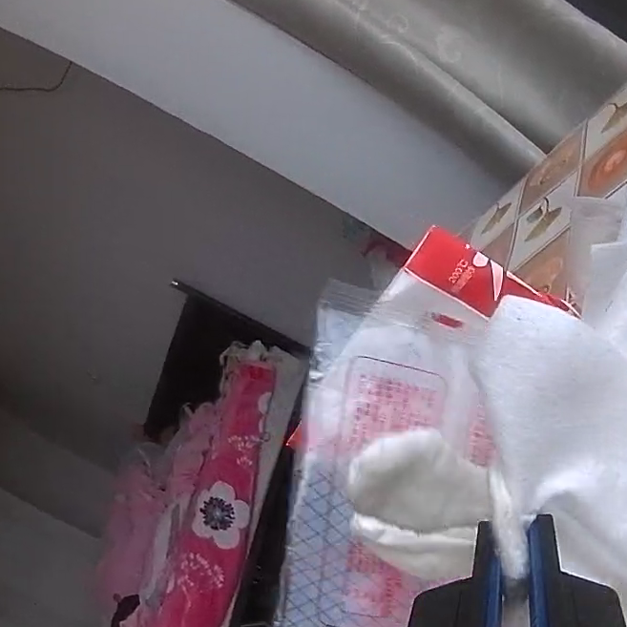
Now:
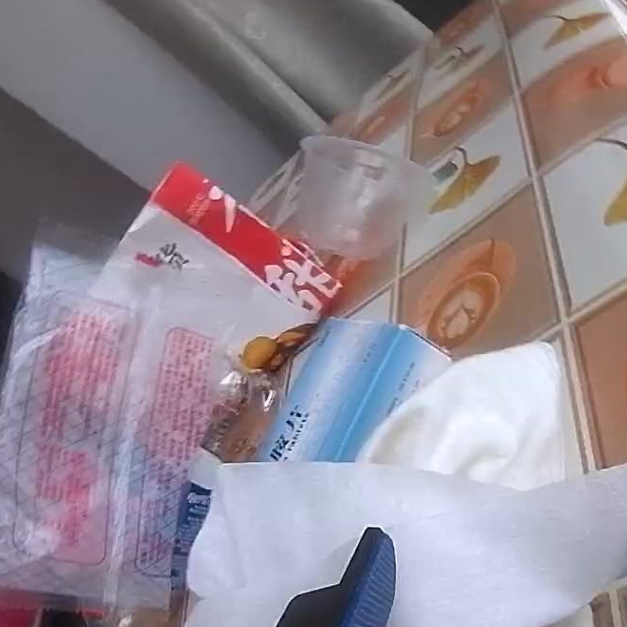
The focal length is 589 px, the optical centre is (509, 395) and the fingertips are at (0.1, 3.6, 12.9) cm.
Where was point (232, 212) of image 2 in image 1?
[499, 279]
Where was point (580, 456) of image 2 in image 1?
out of view
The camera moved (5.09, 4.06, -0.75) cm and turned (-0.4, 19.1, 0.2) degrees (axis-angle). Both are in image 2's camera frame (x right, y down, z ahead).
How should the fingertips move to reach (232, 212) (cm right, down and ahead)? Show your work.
Same point in image 1: (499, 279)
Lens distortion: too large to triangulate
Depth ≈ 29.4 cm
Right of the camera ≈ -15.6 cm
Down from the camera ≈ -10.3 cm
From the fingertips = (right, down, depth) - fingertips = (-15.6, -10.3, 29.4) - (0.1, 3.6, 12.9) = (-15.7, -13.9, 16.5) cm
If I closed now, would that point be between the fingertips? no
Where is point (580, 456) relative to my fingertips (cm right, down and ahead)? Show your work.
Same point in image 1: out of view, so can't triangulate
Depth ≈ 18.8 cm
Right of the camera = (x - centre x) × depth / focal length = (580 - 509) × 18.8 / 589 = 2.3 cm
Down from the camera = (y - centre y) × depth / focal length = (456 - 395) × 18.8 / 589 = 1.9 cm
From the fingertips = (right, down, depth) - fingertips = (2.3, 1.9, 18.8) - (0.1, 3.6, 12.9) = (2.2, -1.7, 5.9) cm
If I closed now, would that point be between the fingertips? no
